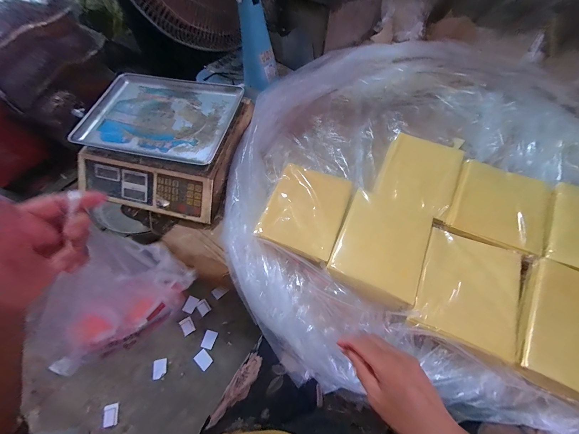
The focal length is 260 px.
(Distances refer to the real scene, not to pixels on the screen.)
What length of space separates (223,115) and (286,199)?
242 millimetres

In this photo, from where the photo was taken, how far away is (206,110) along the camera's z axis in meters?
0.59

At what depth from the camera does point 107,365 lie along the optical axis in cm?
82.4

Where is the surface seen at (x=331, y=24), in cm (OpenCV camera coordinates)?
(11.5, -52.4, 70.7)

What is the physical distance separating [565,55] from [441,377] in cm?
84.3

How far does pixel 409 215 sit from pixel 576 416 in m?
0.38

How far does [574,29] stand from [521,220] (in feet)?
1.89

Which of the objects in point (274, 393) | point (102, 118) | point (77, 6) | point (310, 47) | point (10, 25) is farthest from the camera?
point (77, 6)

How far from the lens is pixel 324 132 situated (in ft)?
2.23

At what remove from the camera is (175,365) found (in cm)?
83.7

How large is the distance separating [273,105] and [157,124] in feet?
0.90

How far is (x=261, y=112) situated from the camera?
2.061 feet

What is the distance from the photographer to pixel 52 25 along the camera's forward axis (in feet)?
3.38

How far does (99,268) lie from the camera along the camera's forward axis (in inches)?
13.72

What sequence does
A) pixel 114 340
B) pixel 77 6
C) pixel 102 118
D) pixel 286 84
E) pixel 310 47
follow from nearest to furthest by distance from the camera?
1. pixel 114 340
2. pixel 102 118
3. pixel 286 84
4. pixel 310 47
5. pixel 77 6

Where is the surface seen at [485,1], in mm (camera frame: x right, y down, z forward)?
(576, -633, 761)

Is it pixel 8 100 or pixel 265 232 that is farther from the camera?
pixel 8 100

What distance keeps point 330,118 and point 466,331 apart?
55.6cm

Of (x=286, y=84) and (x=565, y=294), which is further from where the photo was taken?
(x=286, y=84)

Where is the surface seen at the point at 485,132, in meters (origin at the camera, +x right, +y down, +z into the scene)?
(0.490, -0.212, 0.651)

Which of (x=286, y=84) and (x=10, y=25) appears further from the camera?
(x=10, y=25)

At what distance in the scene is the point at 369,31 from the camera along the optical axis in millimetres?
807

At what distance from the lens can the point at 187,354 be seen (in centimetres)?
85.2
